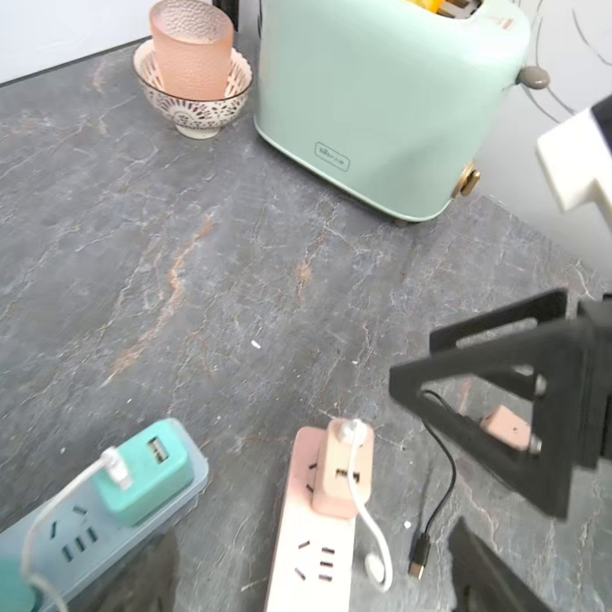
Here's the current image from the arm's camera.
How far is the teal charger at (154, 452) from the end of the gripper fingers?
Roughly 12.1 cm.
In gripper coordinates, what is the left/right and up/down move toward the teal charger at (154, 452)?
7.6 cm left, 4.8 cm down.
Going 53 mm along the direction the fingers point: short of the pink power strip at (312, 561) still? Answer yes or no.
Yes.
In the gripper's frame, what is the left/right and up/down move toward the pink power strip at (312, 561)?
0.1 cm right, 12.1 cm down.
